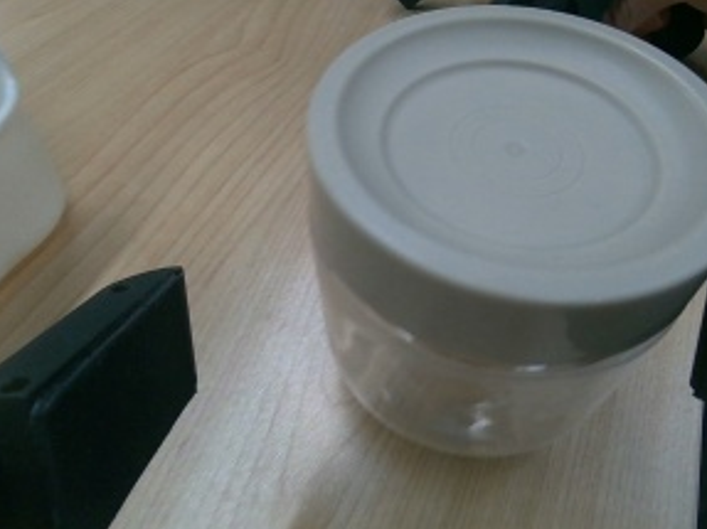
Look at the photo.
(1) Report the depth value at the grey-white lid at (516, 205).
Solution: It's about 3.5in away.
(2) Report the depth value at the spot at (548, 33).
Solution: It's about 4.3in away.
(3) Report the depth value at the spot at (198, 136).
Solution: It's about 9.0in away.
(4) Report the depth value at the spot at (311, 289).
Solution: It's about 7.1in away.
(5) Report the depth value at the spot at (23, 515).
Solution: It's about 2.4in away.
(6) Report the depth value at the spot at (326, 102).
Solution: It's about 3.8in away.
